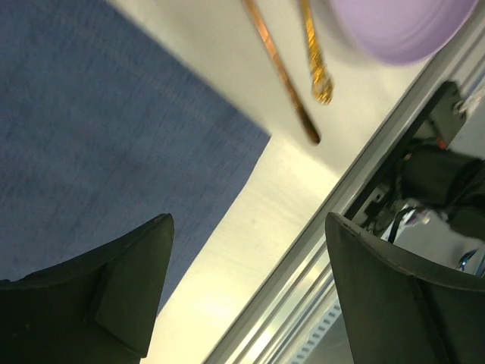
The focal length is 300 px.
[INFO] closest to fingertips between the lilac plate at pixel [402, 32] and the blue placemat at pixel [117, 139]: The blue placemat.
